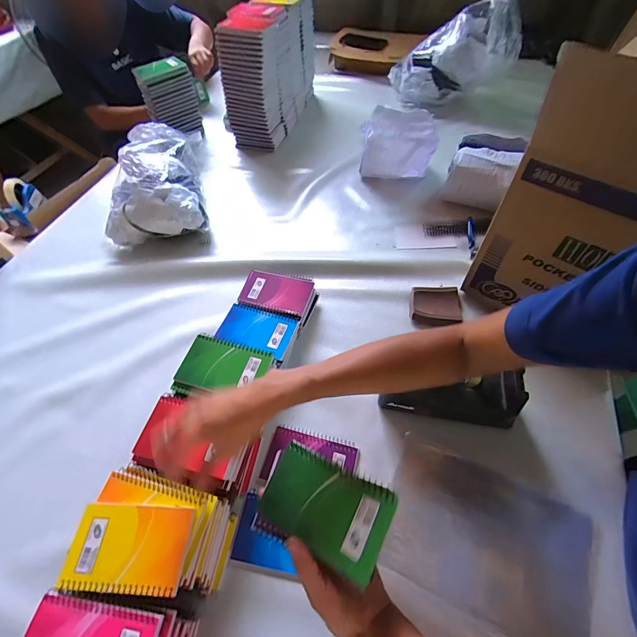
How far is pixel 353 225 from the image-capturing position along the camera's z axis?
2.741 feet

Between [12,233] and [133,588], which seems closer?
[133,588]

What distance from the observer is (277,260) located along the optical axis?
0.741 m

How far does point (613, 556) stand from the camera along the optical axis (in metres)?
0.427

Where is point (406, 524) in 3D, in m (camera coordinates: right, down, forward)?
(0.118, 0.278, 0.460)

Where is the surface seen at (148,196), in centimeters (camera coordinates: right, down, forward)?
(-37.8, -27.0, 75.7)

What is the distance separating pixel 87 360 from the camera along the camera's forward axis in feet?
2.100

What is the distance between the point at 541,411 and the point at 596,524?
155mm

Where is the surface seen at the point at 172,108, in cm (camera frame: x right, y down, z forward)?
(-44.8, -64.4, 104.6)

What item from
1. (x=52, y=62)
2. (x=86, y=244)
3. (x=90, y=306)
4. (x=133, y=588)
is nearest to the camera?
(x=133, y=588)

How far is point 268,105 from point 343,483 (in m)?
0.982

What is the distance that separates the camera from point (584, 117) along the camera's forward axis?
1.128 feet

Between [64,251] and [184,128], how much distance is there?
1.800 feet

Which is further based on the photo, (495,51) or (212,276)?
(495,51)

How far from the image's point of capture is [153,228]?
0.778 meters

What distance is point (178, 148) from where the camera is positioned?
2.832 feet

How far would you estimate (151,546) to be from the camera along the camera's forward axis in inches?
14.86

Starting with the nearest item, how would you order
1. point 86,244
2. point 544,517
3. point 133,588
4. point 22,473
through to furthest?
point 133,588, point 544,517, point 22,473, point 86,244

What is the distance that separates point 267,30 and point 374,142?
38.4 centimetres

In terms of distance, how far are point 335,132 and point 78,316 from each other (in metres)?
1.053

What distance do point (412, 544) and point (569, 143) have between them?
0.519 metres

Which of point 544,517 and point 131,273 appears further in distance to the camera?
point 131,273

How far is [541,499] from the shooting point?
46.6 cm
